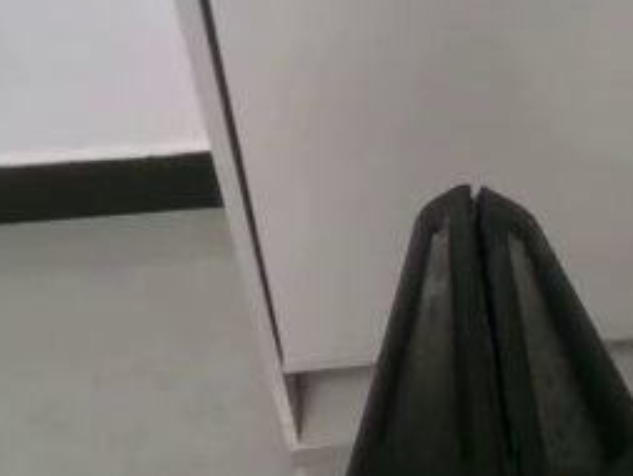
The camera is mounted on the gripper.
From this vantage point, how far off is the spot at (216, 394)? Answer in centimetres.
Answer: Around 65.4 centimetres
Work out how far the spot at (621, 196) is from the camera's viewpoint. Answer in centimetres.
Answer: Around 40.4 centimetres
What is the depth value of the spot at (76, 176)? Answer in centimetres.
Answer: Around 71.2 centimetres
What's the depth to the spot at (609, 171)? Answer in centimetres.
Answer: Around 38.9 centimetres
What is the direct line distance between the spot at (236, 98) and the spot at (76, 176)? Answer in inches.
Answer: Around 16.1 inches
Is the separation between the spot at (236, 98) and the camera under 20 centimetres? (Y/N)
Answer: N
